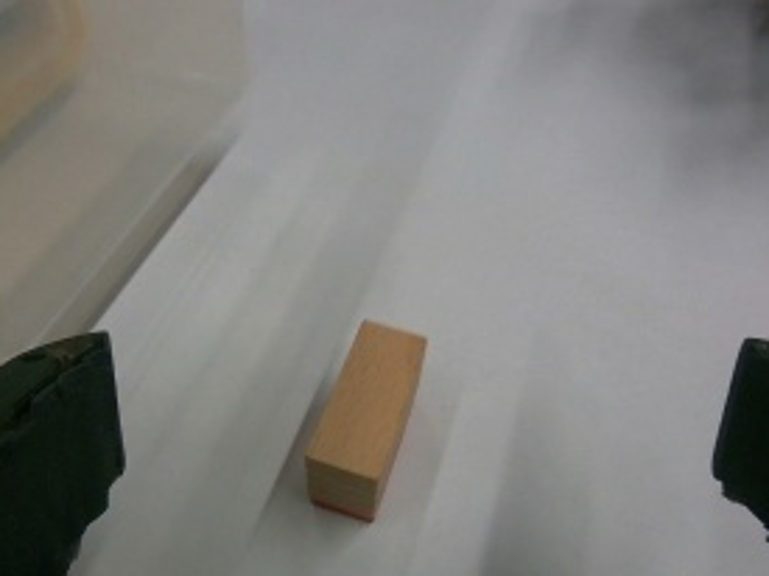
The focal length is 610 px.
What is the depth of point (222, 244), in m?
0.182
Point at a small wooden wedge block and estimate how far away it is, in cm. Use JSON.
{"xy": [350, 454], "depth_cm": 11.6}
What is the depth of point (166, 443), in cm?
14.3
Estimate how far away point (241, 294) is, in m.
0.171
